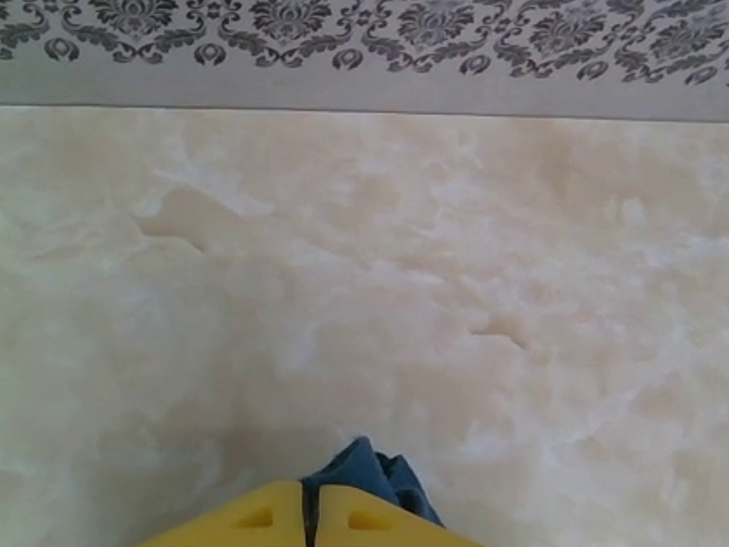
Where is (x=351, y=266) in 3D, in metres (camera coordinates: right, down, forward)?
(-0.007, -0.003, 0.317)

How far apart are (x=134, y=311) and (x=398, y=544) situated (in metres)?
0.235

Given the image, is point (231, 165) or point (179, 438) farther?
point (231, 165)

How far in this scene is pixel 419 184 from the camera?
33.8cm

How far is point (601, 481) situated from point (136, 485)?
206mm

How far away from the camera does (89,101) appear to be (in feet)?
0.988

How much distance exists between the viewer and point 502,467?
309 mm

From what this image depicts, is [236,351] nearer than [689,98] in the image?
Yes

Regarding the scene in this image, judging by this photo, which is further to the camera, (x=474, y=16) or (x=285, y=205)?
(x=285, y=205)

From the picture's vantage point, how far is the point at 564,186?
1.180ft

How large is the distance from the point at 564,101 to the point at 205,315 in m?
0.210

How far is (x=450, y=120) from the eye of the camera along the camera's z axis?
35.4 cm

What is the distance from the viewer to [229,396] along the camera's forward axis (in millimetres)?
286

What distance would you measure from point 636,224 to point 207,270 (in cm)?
22.0

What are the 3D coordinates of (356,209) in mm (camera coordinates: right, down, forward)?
(-4, -30, 326)

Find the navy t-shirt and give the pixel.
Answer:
(370,467)

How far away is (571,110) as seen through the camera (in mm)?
366

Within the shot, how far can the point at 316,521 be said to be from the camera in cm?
8.0
